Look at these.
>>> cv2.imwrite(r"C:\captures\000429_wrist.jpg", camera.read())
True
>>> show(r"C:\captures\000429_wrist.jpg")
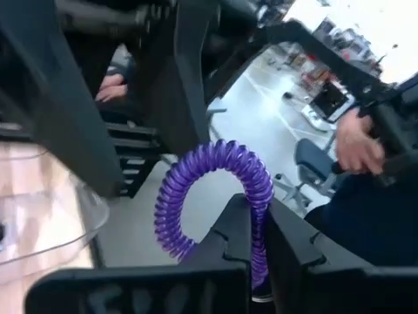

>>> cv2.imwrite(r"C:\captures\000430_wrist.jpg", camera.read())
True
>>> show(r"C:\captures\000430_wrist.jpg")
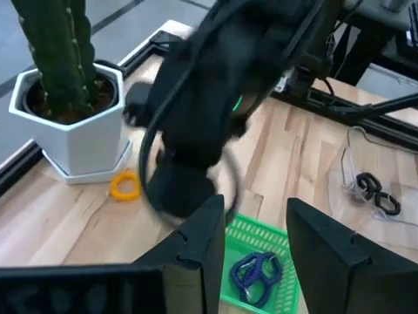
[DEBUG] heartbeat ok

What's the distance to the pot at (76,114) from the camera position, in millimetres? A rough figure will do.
372
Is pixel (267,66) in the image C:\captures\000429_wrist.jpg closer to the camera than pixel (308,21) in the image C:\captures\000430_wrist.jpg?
Nope
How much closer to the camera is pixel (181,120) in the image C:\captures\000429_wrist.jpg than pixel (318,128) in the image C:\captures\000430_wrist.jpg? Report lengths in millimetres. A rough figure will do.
490
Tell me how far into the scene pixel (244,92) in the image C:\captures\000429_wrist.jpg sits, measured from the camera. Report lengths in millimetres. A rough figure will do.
3899
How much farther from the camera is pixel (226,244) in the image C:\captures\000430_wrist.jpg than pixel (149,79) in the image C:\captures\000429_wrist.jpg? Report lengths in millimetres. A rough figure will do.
279
